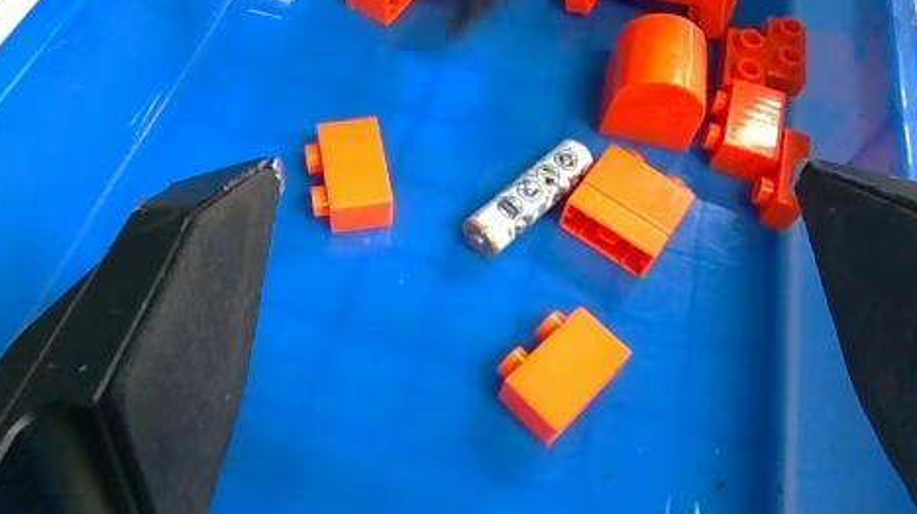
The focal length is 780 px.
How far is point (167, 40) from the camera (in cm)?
23.7
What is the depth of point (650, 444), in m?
0.20
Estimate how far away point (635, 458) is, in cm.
19.7
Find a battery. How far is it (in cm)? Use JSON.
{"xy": [527, 199], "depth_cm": 22.1}
